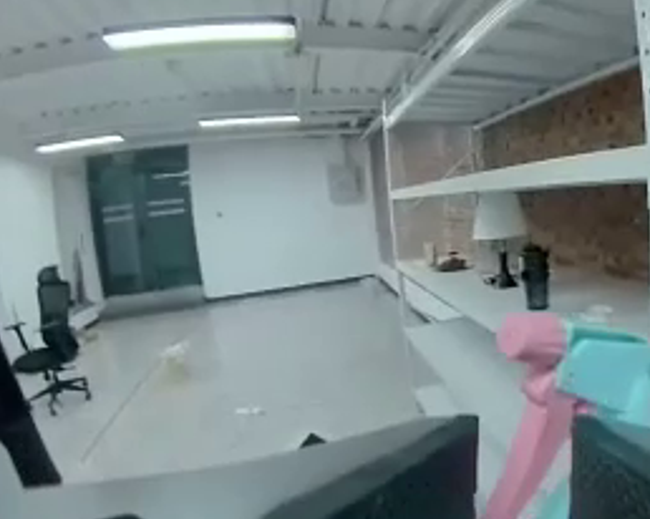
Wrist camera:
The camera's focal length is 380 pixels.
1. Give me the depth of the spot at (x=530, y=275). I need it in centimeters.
99.4 centimeters
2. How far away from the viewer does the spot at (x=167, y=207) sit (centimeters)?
683.3 centimeters
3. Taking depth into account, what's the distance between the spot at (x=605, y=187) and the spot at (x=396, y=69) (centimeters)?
365.0 centimeters
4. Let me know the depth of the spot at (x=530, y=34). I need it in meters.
0.888 meters
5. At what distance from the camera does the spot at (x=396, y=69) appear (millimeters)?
4273 millimeters
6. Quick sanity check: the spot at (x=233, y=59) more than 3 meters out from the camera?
yep
